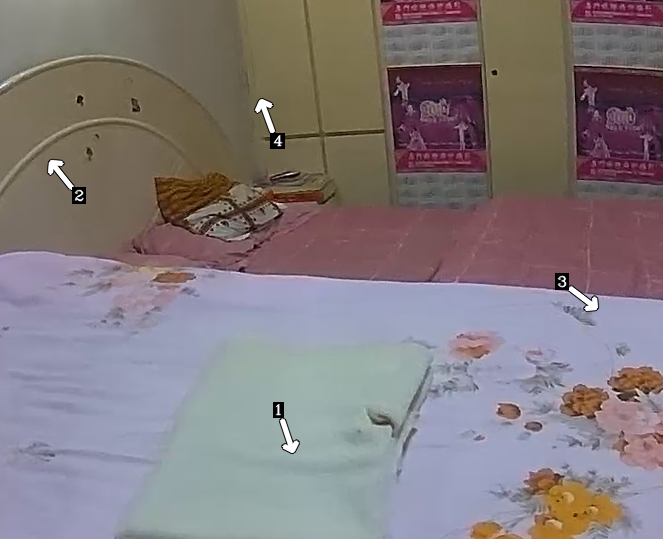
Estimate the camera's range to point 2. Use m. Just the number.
1.72
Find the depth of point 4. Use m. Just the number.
2.91
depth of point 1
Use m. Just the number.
0.49
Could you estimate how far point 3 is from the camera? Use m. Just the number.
0.72
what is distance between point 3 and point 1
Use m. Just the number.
0.41
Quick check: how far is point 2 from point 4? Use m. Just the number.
1.33
